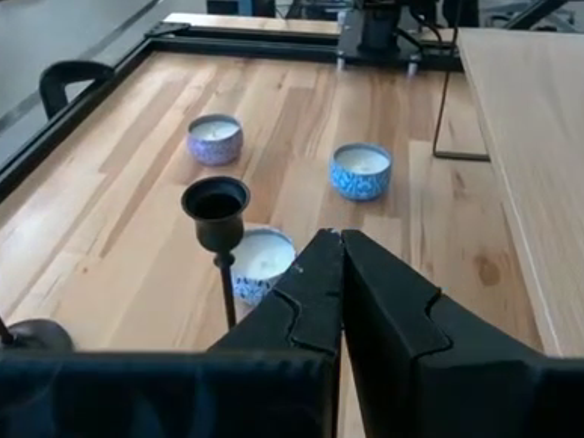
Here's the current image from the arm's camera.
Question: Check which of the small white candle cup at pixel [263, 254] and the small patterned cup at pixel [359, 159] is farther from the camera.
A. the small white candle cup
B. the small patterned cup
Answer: B. the small patterned cup

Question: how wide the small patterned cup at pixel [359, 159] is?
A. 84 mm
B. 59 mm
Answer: B. 59 mm

